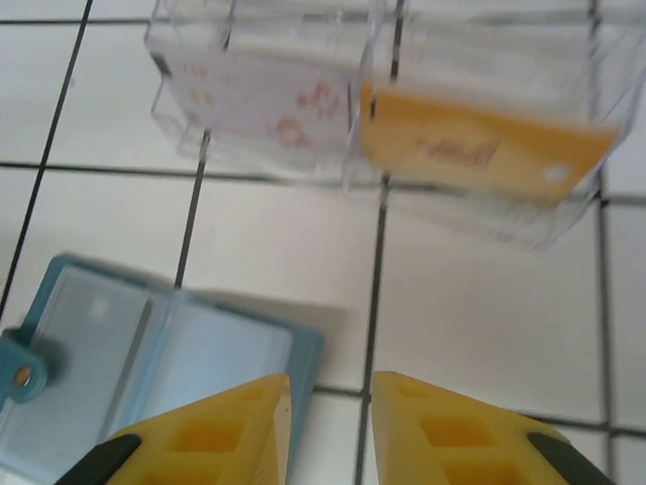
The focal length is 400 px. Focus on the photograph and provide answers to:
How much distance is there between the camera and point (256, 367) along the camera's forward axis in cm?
17.2

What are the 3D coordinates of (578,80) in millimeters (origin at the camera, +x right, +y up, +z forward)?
(126, 82, 193)

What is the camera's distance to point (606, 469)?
158mm

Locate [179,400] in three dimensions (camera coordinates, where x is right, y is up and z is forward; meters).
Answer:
(-0.064, -0.068, 0.175)

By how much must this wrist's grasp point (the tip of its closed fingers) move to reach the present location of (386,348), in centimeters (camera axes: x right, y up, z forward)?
(2.7, -1.2, 8.8)

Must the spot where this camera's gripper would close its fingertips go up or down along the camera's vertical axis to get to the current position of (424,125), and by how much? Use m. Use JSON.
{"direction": "up", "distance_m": 0.083}

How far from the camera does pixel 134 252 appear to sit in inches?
8.28

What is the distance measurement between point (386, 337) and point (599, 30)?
186 mm

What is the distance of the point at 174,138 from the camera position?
223 millimetres

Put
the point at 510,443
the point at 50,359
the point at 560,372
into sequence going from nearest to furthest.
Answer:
the point at 510,443
the point at 560,372
the point at 50,359

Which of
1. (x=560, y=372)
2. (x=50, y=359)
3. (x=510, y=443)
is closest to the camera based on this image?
(x=510, y=443)

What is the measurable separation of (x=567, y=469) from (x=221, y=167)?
0.646 ft

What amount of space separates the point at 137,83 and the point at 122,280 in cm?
12.0

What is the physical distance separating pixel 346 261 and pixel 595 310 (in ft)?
0.36

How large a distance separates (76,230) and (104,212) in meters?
0.02

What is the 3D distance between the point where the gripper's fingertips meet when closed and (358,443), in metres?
0.10

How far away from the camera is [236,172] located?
21.2cm

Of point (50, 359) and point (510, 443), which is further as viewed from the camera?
point (50, 359)

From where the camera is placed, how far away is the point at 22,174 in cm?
23.2

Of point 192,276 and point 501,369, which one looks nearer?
point 501,369

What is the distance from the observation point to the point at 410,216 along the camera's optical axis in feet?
0.63

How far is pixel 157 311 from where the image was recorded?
0.615ft

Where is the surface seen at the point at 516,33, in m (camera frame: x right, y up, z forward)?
(0.100, 0.110, 0.204)

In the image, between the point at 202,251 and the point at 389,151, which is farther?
the point at 202,251

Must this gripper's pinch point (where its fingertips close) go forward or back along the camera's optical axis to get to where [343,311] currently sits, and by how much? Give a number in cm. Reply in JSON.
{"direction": "forward", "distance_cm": 9.5}

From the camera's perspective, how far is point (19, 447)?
7.28 inches

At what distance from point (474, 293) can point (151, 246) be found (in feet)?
0.54
